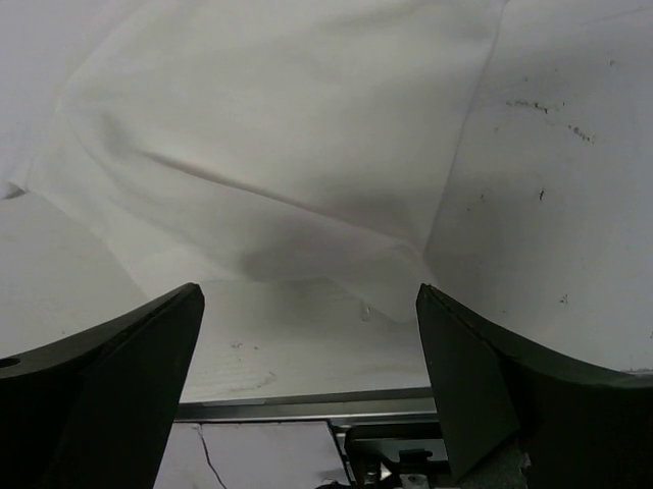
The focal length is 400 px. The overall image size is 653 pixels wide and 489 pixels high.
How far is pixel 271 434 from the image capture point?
254 mm

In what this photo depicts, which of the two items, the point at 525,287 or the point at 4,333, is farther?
the point at 4,333

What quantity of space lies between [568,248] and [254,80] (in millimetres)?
146

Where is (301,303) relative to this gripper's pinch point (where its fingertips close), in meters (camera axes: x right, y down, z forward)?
(-0.006, 0.010, 0.053)

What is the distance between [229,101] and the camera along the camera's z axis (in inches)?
6.16

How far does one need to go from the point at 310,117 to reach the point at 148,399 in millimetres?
112

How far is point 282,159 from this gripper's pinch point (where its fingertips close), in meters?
0.058

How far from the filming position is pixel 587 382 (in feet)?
0.204

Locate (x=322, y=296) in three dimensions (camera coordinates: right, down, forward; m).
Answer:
(-0.002, 0.023, 0.199)

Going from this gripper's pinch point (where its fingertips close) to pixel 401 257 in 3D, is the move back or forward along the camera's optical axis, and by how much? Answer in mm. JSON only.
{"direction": "forward", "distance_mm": 32}

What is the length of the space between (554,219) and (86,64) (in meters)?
0.199

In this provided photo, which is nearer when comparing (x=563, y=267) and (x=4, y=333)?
(x=563, y=267)

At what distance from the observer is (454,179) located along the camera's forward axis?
0.160 meters

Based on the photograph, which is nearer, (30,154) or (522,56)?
(522,56)

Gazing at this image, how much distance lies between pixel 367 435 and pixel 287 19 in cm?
22.5

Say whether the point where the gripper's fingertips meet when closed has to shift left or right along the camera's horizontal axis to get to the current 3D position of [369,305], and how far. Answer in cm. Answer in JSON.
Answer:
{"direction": "right", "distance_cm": 2.7}

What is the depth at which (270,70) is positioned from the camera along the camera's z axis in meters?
0.149

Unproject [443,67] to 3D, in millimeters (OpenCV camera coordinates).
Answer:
(41, -65, 140)

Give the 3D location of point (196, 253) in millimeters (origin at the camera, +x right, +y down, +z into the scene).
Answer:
(-64, 1, 195)

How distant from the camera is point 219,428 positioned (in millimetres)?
258

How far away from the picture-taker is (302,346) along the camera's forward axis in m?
0.217

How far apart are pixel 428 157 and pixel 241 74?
0.078 m

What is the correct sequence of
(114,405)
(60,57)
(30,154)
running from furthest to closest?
1. (30,154)
2. (60,57)
3. (114,405)

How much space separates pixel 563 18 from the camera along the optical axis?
0.129 meters

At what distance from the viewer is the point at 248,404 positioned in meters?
0.250

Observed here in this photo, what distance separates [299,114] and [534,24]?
0.282 feet

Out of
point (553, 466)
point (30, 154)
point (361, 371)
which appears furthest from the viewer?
point (361, 371)
